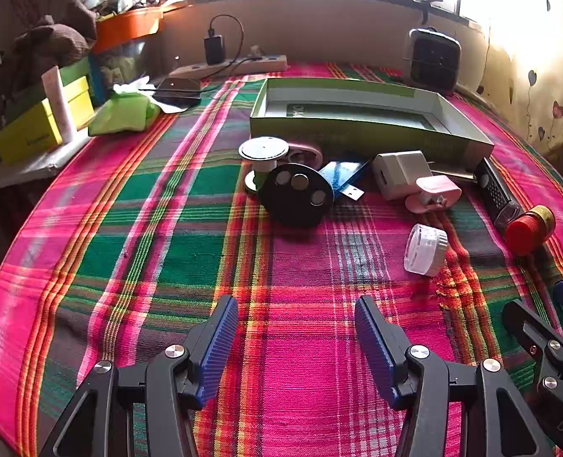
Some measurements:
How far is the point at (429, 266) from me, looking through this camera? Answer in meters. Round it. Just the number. 0.12
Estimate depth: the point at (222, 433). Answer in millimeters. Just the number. 83
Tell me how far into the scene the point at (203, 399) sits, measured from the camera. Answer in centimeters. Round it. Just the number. 6
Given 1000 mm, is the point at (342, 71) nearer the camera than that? Yes.
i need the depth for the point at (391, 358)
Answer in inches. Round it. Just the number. 3
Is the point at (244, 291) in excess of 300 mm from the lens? No.
